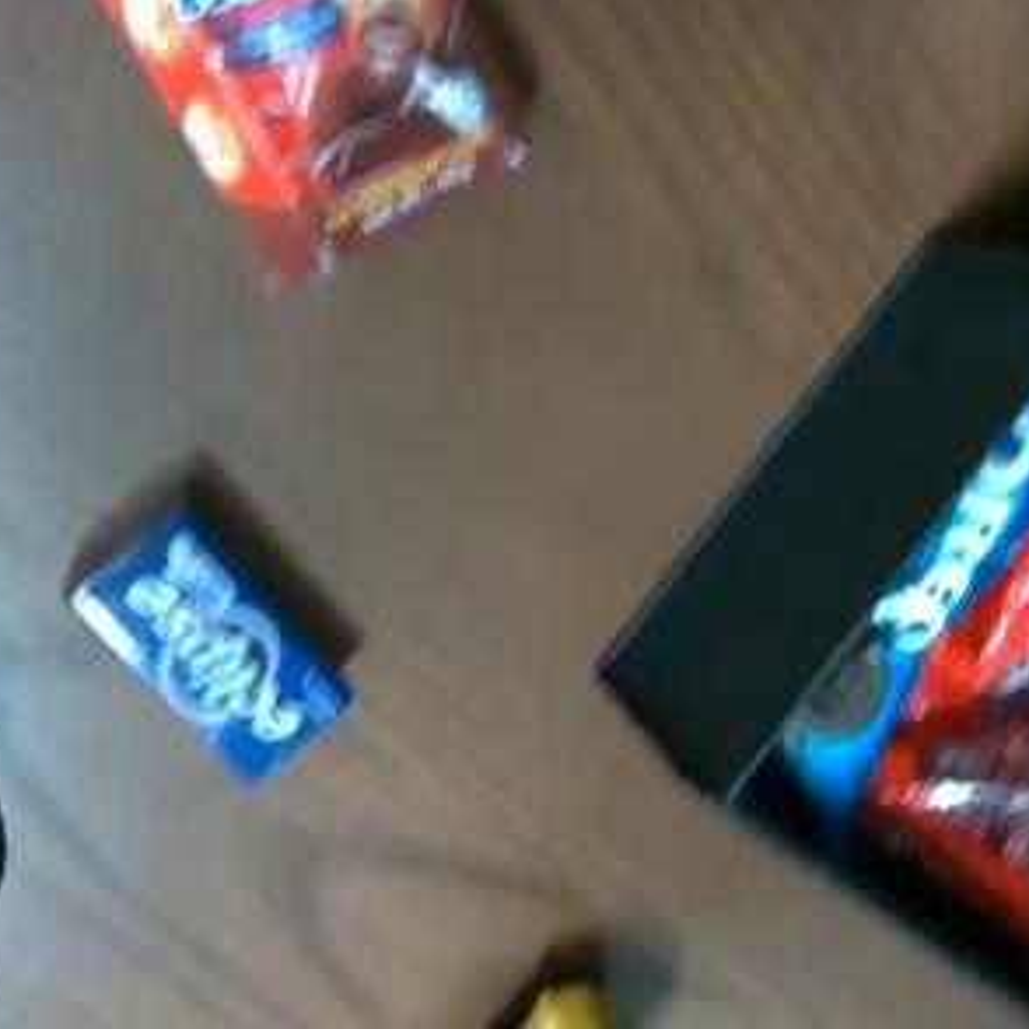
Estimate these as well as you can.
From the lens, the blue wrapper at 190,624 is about 12 inches away.
